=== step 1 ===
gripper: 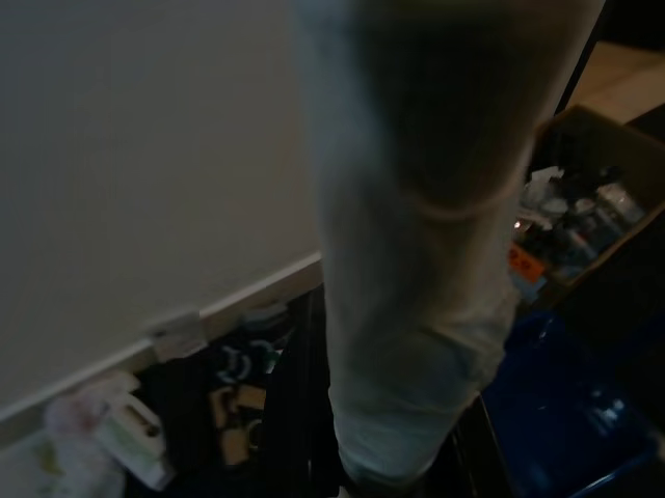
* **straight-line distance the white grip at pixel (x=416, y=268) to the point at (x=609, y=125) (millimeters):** 1016
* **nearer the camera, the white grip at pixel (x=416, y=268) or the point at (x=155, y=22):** white grip at pixel (x=416, y=268)
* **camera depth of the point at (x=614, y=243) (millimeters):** 758
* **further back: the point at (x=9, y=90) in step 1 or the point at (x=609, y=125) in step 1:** point at (x=609, y=125) in step 1
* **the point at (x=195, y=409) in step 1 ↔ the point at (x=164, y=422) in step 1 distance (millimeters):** 47
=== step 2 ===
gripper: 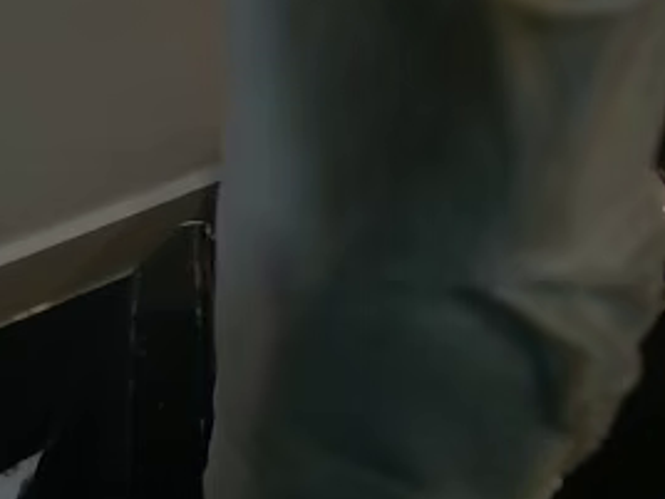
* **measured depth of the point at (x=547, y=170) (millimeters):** 51
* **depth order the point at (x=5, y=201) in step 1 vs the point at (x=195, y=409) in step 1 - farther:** point at (x=195, y=409) in step 1
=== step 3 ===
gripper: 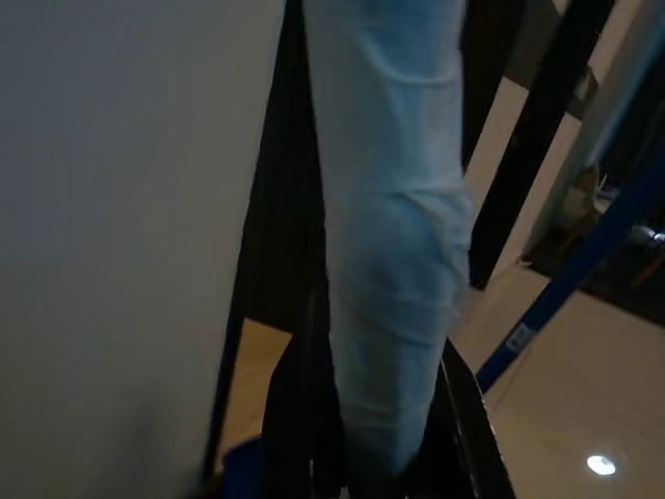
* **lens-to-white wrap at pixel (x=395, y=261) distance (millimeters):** 56
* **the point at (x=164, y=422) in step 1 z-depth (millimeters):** 655
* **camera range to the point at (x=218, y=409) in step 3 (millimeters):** 635
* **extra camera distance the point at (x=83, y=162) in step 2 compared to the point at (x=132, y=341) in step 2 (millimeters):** 650
